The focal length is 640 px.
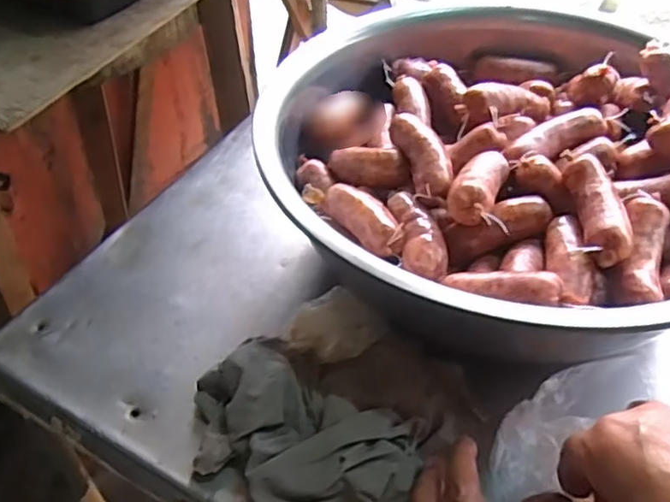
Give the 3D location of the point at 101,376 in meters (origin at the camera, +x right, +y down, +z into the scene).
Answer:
(-0.168, 0.090, 0.454)

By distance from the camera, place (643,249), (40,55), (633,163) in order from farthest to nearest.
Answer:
1. (40,55)
2. (633,163)
3. (643,249)

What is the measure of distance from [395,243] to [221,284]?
0.540 ft

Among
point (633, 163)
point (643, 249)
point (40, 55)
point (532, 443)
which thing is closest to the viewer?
point (532, 443)

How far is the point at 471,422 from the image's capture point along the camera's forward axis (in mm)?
435

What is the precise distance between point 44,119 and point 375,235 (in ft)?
3.09

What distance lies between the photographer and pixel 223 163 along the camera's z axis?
620mm

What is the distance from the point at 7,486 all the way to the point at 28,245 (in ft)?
1.31

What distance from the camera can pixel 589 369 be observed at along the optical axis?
0.39 meters

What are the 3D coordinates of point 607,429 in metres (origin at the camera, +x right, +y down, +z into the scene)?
(0.118, 0.077, 0.291)

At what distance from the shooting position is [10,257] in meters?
0.79

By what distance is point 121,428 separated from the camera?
42.8 centimetres

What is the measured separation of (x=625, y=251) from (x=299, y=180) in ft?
0.80

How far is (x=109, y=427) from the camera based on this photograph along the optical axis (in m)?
0.43

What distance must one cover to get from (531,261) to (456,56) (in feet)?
0.95

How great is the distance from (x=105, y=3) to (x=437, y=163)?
0.34m

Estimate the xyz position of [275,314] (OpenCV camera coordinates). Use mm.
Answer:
(-46, 48, 491)

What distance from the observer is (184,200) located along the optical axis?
0.59 m

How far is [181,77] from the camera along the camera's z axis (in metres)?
1.42

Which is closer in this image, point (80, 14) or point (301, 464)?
point (301, 464)

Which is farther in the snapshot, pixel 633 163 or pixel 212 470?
pixel 633 163

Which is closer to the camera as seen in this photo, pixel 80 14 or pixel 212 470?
pixel 212 470

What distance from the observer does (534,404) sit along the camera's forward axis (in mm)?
371
